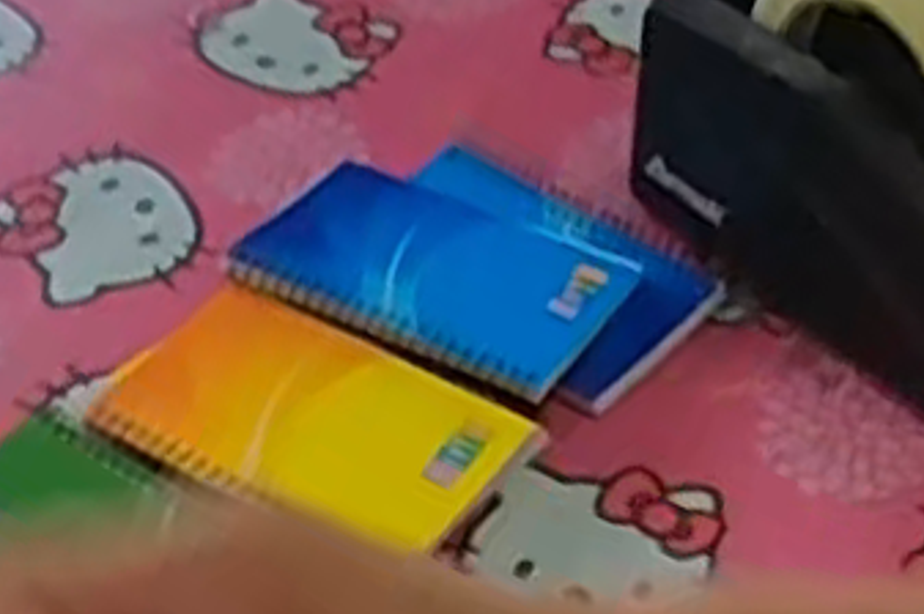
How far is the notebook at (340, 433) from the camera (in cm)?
57.4
